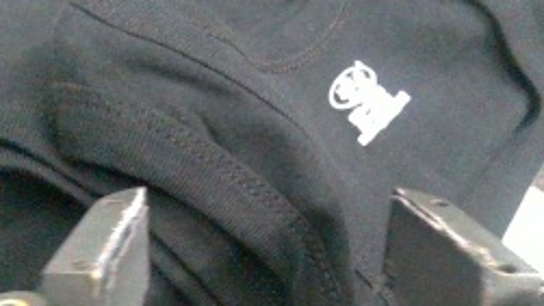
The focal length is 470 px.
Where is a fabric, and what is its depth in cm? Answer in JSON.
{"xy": [202, 183], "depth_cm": 11.7}
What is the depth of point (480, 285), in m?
0.072
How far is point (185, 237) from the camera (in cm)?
12.5
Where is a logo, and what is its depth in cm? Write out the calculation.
Pixel: (367, 100)
Edge pixels: (339, 74), (388, 123)
Apparent size = √((388 − 339)² + (123 − 74)²) = 69 px
Real size ≈ 2.4 cm
Distance from the camera = focal length × real size ÷ apparent size = 470 × 2.4 ÷ 69 = 16.3 cm
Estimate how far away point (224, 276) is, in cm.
12.8
